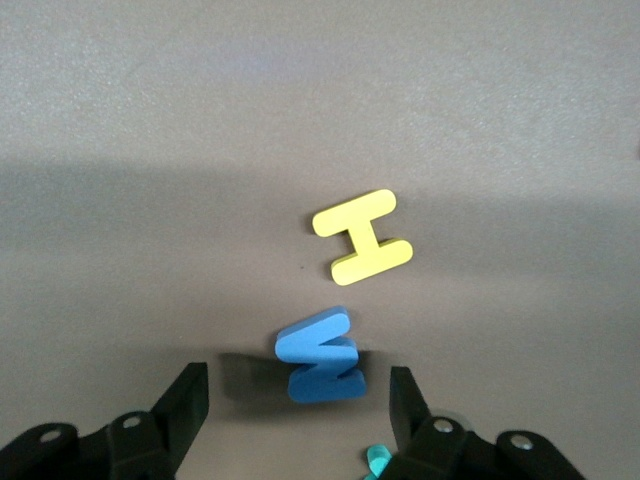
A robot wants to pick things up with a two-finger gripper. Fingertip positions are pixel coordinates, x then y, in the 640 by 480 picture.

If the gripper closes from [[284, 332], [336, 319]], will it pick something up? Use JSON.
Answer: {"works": false, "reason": "too_narrow"}

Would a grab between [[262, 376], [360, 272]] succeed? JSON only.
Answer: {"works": false, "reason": "blocked"}

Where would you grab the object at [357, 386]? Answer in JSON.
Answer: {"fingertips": [[256, 372], [380, 340]]}

